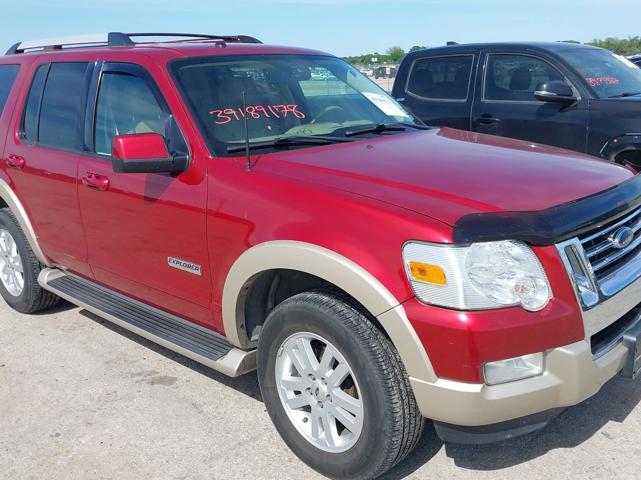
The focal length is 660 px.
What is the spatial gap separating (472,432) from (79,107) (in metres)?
3.00

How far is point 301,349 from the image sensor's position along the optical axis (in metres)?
2.89

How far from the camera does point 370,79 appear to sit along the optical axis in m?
4.42

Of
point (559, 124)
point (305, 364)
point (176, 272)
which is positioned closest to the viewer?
point (305, 364)

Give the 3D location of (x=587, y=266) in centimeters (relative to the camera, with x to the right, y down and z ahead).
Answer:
(104, 10, 256)

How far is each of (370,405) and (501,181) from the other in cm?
109

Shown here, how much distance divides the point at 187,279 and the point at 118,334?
1562 mm

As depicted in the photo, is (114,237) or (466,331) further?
(114,237)

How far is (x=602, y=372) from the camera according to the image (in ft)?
8.48

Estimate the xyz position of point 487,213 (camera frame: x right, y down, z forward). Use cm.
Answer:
(63, -10, 247)

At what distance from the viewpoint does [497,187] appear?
273 cm

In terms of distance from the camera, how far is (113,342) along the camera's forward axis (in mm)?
4548

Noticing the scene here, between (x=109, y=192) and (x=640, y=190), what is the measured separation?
2.77m

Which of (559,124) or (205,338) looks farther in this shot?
(559,124)

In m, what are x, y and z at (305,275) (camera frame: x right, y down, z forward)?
(-0.07, 0.16, 3.12)

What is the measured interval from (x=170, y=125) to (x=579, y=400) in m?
2.31

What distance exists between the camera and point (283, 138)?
3.41m

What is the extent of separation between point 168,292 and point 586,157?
232 centimetres

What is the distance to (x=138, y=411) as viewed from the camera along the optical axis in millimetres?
3607

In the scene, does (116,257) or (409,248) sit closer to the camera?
(409,248)

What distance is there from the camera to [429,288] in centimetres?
242

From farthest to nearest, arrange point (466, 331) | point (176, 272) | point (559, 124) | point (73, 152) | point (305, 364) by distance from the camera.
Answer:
point (559, 124)
point (73, 152)
point (176, 272)
point (305, 364)
point (466, 331)

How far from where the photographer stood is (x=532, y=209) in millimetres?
2541
